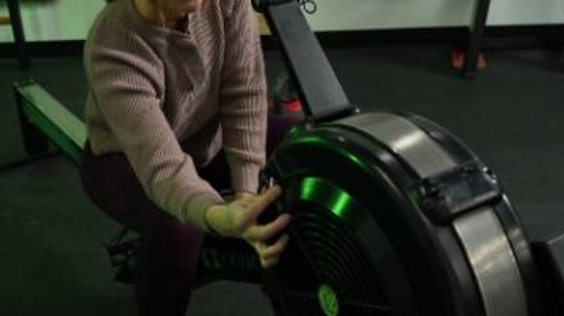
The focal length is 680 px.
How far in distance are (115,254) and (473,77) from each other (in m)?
2.06

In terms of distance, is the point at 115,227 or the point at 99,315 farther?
the point at 115,227

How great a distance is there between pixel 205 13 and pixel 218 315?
775mm

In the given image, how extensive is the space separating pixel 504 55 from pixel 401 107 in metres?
0.92

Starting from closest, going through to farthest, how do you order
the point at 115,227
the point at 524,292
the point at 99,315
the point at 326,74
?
the point at 524,292, the point at 326,74, the point at 99,315, the point at 115,227

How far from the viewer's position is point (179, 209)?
39.2 inches

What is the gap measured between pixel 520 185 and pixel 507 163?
0.55 ft

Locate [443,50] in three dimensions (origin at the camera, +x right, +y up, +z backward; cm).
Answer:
(83, 56, -363)

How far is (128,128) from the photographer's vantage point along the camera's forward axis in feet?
3.56

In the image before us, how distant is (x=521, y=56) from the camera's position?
3462 mm

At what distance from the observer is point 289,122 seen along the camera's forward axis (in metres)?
1.49

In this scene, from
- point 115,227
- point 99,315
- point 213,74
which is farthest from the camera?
point 115,227

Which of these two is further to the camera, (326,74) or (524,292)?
(326,74)

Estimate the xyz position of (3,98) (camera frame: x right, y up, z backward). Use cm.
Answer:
(-137, 29, -328)

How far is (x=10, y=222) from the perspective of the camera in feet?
6.96

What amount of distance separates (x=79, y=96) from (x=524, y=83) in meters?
2.05

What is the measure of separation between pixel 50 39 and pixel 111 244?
7.81 ft

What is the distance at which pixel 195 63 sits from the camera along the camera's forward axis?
1.22m

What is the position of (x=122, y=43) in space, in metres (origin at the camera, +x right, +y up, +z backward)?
(-0.27, 0.19, -1.12)

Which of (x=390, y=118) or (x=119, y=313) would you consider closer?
(x=390, y=118)

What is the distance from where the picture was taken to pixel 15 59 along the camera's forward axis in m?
3.90

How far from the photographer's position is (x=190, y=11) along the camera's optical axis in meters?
1.17

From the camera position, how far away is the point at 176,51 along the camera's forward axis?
3.89ft
